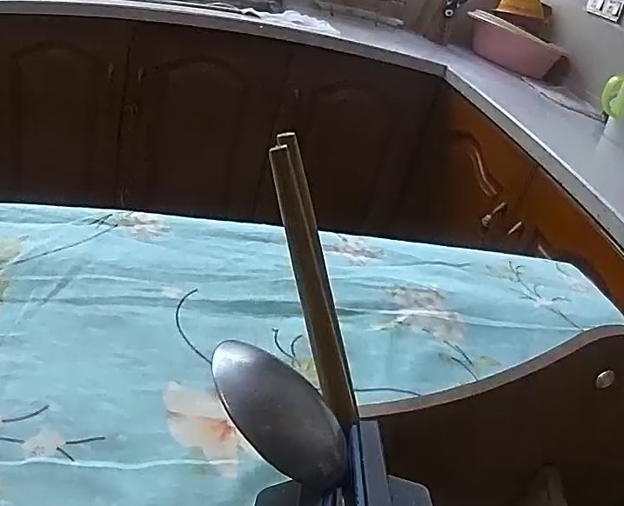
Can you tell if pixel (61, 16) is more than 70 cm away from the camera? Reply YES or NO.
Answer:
YES
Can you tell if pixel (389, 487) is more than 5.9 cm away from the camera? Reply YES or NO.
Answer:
YES
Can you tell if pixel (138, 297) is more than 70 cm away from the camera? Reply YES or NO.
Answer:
NO
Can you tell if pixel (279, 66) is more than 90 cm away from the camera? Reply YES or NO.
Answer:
YES
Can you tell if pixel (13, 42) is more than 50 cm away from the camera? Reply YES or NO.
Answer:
YES
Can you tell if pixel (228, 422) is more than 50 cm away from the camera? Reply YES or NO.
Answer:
NO
